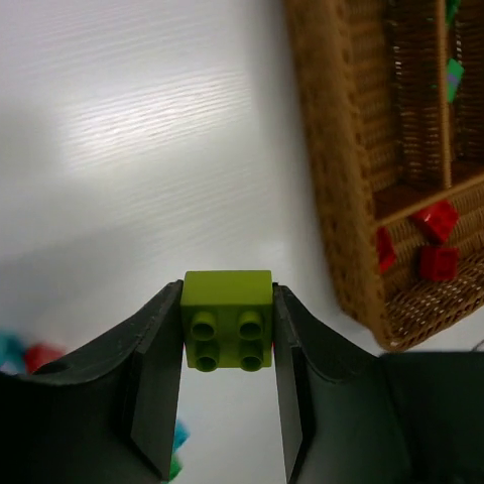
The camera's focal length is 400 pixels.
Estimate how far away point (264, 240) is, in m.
0.330
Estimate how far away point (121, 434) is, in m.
0.070
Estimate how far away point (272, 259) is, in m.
0.337
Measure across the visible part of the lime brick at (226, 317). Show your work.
Physical span: about 3.6 cm
Edge pixels: (226, 270), (226, 367)
Apparent span = 367 - 270 = 97 px
